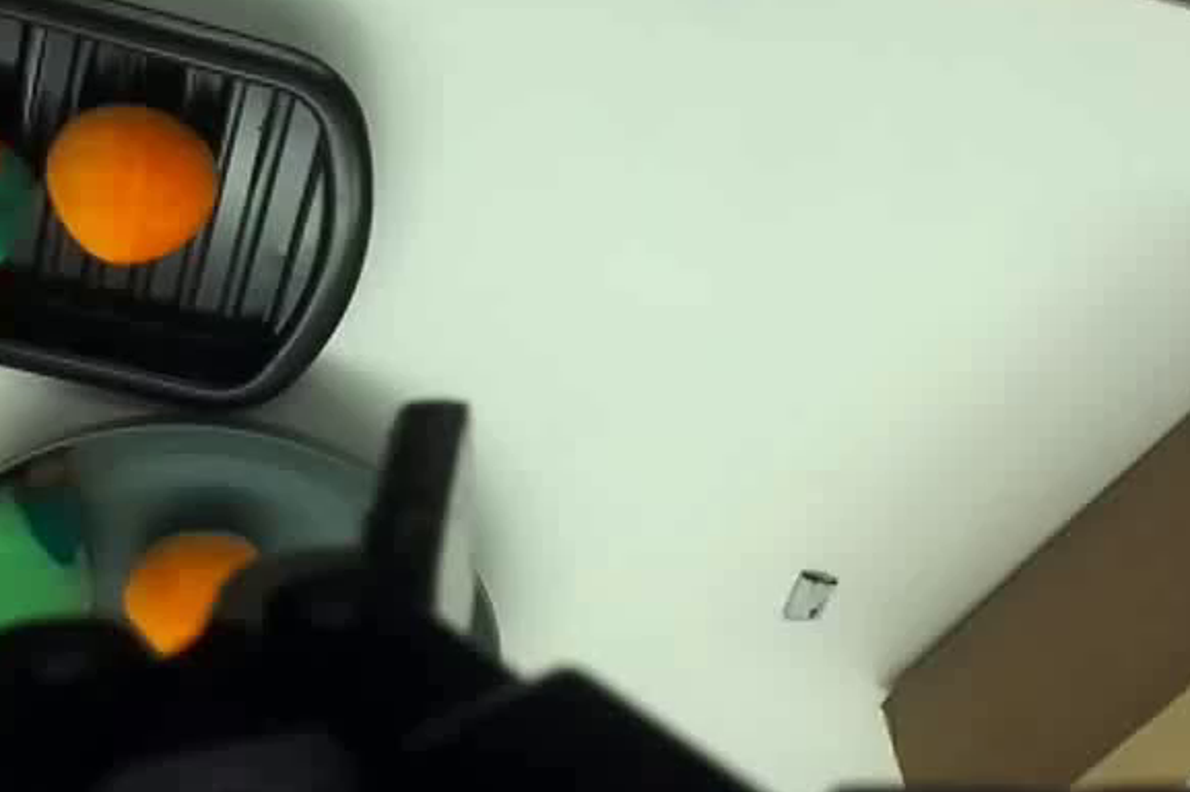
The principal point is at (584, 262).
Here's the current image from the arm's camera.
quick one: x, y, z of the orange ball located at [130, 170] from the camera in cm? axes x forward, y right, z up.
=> (52.5, -15.6, 3.1)
